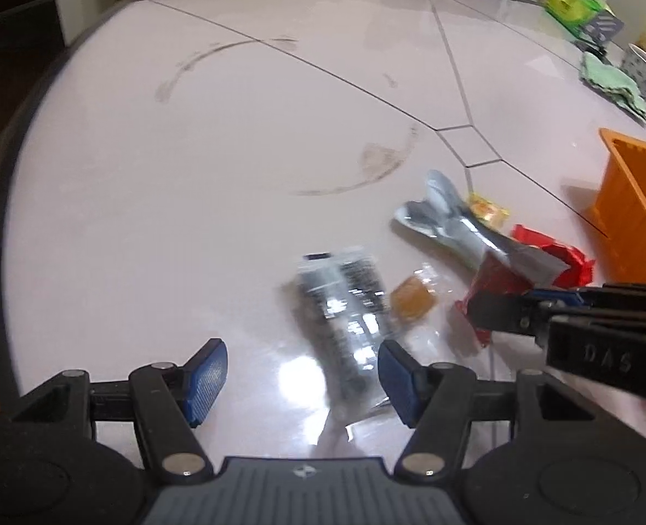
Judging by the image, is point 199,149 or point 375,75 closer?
point 199,149

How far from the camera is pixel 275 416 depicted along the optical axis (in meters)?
0.192

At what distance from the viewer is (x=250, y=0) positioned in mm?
424

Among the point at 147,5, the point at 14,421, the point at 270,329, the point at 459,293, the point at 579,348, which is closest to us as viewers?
the point at 14,421

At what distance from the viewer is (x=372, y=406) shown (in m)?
0.183

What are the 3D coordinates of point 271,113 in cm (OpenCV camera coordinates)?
(-4.0, -11.8, 30.8)

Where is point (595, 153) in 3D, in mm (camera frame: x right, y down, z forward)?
(307, -117, 371)

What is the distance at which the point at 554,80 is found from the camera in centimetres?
45.0

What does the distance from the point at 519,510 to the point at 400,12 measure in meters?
0.565

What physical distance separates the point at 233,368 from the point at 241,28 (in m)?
0.357

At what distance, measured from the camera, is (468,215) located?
24.2 cm

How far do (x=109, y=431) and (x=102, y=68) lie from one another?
1.061ft

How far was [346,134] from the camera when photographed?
1.005 ft

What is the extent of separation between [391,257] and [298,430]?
119 mm

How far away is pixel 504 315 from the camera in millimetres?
185

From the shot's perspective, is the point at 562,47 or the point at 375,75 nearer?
the point at 375,75

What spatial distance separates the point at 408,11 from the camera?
1.551ft
